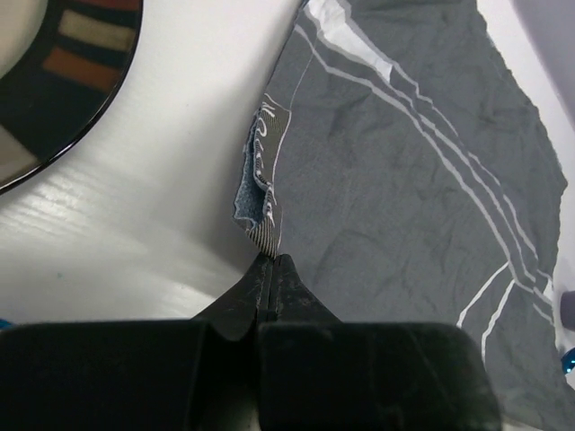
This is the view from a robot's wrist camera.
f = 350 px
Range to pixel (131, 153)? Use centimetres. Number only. 15.9
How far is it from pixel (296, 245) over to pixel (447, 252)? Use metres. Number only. 0.170
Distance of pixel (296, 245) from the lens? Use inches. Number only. 8.4
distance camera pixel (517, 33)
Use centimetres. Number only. 49.4
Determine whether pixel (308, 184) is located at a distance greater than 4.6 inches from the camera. Yes.
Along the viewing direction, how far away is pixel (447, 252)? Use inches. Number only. 12.3
